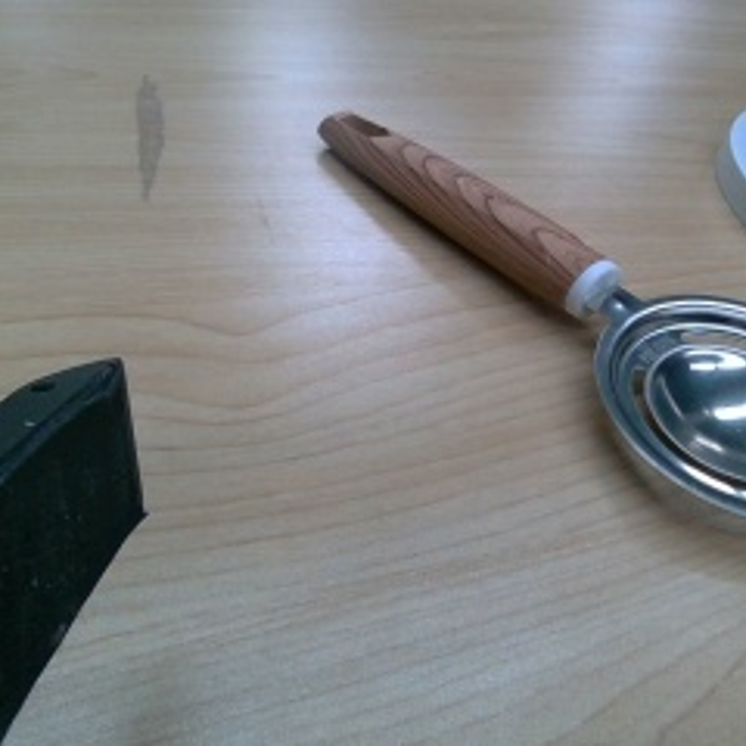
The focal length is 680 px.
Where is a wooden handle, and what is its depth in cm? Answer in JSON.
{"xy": [536, 253], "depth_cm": 18.6}
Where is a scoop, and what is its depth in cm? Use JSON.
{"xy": [710, 368], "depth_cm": 16.4}
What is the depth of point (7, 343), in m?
0.158
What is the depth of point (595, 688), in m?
0.119
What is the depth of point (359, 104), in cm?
27.6
